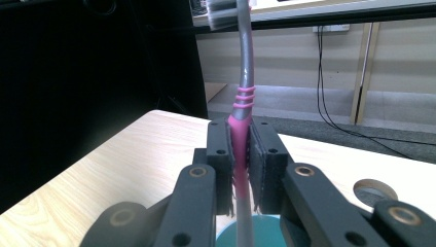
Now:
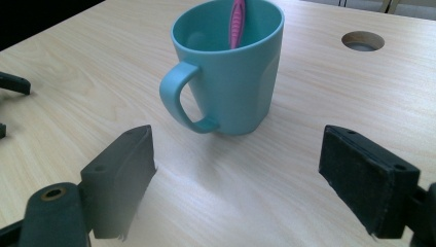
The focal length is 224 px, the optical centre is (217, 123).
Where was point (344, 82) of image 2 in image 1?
out of view
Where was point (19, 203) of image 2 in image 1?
out of view
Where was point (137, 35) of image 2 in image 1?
[145, 188]
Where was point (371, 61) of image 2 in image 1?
hidden
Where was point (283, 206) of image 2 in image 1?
out of view
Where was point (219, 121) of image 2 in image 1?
out of view
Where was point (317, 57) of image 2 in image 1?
hidden
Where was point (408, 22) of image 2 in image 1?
[408, 165]
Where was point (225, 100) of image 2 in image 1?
out of view
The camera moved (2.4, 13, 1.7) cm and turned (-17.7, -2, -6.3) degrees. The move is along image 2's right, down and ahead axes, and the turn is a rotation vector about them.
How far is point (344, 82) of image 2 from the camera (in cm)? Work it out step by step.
Same point in image 1: out of view, so can't triangulate
Estimated depth ≈ 25.0 cm
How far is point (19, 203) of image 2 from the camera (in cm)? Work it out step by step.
Same point in image 1: out of view, so can't triangulate
Estimated depth ≈ 21.1 cm
